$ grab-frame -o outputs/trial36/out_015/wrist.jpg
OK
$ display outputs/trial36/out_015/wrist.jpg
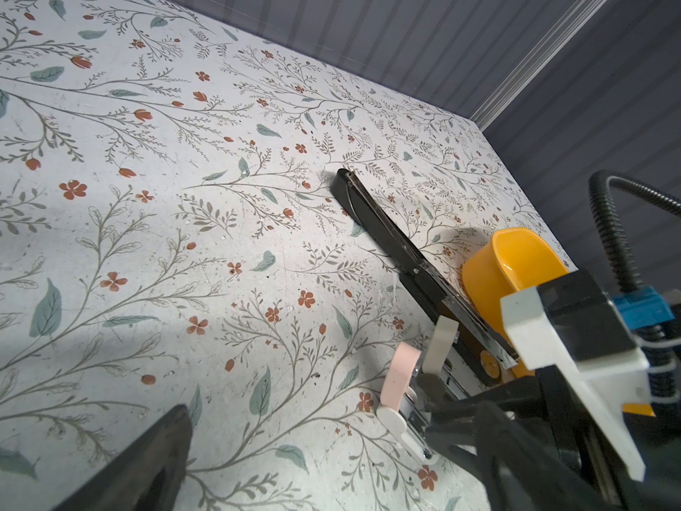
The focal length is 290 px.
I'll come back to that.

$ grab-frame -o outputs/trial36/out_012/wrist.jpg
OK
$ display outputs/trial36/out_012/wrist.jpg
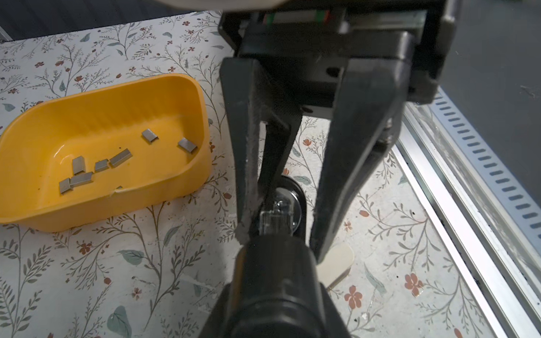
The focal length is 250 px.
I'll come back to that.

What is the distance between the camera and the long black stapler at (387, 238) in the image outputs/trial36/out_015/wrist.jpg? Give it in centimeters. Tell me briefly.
About 33.6 centimetres.
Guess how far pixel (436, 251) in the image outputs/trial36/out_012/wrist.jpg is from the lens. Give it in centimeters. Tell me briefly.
Maybe 27.2 centimetres.
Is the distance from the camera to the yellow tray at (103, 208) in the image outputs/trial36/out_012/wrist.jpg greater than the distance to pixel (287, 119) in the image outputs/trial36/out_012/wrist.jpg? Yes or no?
Yes.
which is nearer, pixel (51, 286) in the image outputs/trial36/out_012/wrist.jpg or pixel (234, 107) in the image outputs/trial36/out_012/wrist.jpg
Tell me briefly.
Pixel (234, 107) in the image outputs/trial36/out_012/wrist.jpg is closest.
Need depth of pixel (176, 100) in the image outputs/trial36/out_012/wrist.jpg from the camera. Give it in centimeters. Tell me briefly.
That's 36.7 centimetres.
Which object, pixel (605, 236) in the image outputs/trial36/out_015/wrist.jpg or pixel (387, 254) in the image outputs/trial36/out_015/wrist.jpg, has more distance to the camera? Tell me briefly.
It's pixel (387, 254) in the image outputs/trial36/out_015/wrist.jpg.
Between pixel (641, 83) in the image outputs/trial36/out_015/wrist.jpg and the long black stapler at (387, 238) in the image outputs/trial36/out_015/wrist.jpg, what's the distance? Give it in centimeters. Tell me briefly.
approx 68.0 centimetres
